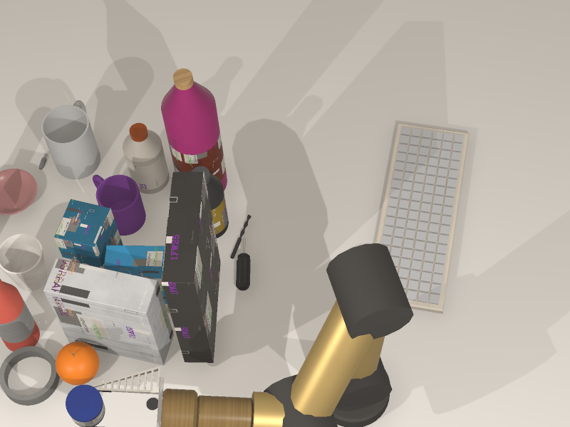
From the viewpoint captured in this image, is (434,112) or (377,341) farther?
(434,112)

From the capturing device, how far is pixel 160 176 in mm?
1982

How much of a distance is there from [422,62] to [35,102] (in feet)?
2.397

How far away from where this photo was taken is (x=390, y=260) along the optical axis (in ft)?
4.920

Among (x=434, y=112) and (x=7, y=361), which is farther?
(x=434, y=112)

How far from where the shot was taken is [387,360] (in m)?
1.840

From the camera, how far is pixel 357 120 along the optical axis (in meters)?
2.077

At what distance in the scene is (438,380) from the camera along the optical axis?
181.9 cm

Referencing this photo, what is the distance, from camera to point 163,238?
6.455 ft

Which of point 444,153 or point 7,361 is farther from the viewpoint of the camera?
point 444,153

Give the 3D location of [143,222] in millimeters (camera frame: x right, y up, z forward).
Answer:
(-247, -16, 1980)

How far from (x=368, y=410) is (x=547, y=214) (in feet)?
1.604

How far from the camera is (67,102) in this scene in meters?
2.120

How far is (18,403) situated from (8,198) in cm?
38.9

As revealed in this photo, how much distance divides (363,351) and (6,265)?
2.255 feet

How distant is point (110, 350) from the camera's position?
1.851m

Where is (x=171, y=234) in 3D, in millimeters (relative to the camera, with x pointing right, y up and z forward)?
(-164, -30, 1636)
